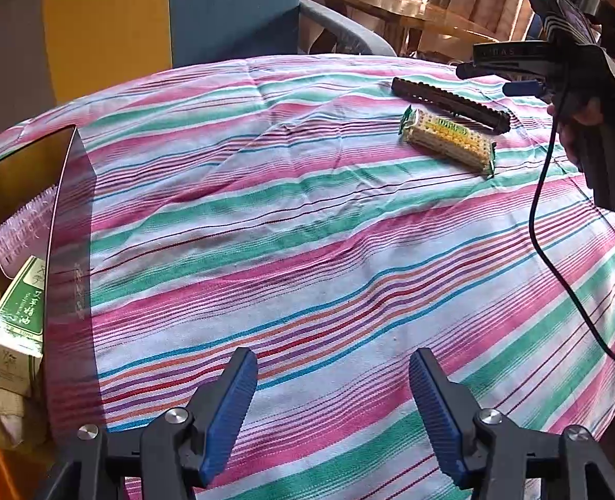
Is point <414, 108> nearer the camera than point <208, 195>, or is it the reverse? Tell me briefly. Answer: Point <208, 195>, by the look of it.
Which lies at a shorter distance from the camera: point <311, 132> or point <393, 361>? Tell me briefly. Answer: Closer: point <393, 361>
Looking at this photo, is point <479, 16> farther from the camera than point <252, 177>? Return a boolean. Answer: True
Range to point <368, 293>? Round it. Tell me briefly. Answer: About 18 cm from the camera.
